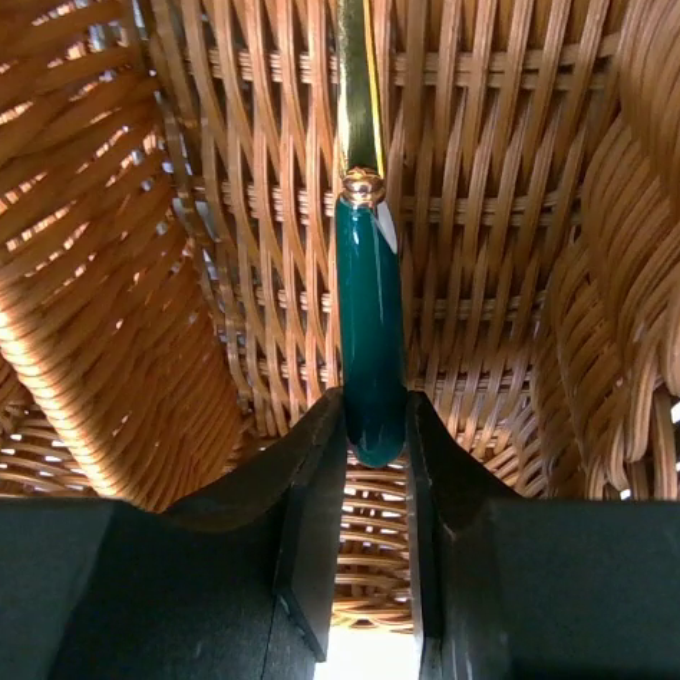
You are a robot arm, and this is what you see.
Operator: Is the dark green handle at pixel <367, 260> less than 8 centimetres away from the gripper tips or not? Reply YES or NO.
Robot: YES.
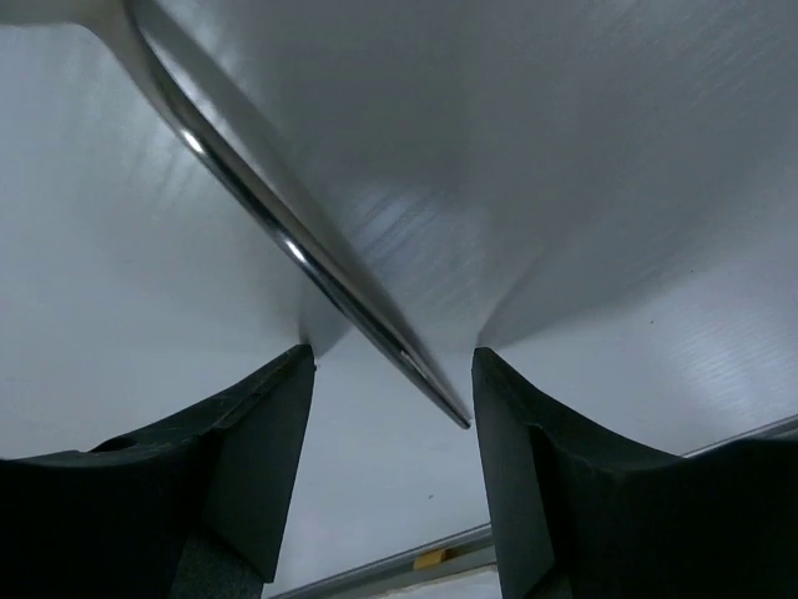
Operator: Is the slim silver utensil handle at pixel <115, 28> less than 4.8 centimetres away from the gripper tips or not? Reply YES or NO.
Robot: NO.
